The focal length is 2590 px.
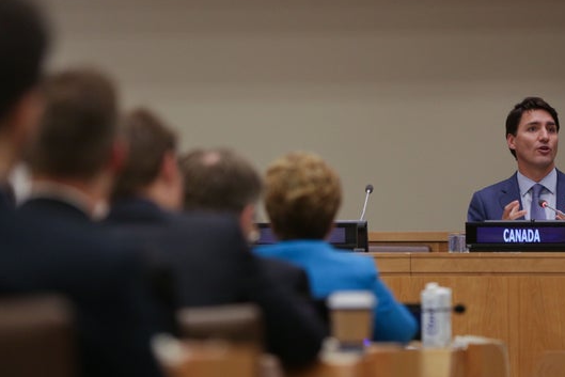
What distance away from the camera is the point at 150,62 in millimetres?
18895

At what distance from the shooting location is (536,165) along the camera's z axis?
44.0 feet

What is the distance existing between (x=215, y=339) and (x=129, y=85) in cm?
1499

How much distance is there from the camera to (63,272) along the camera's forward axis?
2837mm

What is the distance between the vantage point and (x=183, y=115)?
1885cm

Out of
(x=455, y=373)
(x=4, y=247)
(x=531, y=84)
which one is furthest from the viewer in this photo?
(x=531, y=84)

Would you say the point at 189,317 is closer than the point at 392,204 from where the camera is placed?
Yes

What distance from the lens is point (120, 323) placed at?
9.49 feet

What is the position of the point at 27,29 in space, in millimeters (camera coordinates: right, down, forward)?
(-296, -185, 3005)

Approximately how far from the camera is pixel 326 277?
22.2 ft

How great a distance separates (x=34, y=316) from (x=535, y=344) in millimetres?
8295

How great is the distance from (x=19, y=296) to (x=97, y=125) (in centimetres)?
96

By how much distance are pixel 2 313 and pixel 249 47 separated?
644 inches

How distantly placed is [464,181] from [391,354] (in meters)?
13.2

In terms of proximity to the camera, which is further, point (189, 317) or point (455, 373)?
point (455, 373)

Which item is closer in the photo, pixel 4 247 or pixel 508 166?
pixel 4 247

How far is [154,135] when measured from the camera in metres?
5.29

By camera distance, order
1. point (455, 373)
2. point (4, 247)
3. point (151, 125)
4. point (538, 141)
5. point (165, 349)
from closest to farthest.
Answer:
point (4, 247)
point (165, 349)
point (151, 125)
point (455, 373)
point (538, 141)

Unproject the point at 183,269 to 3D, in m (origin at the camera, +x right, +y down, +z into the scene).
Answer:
(-0.19, 0.16, 5.01)

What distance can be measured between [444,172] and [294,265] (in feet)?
41.0

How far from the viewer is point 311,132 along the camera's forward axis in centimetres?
1872

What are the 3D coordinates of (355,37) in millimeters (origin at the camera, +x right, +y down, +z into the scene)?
(523, -1084, 18656)

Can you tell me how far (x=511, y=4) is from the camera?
60.5ft
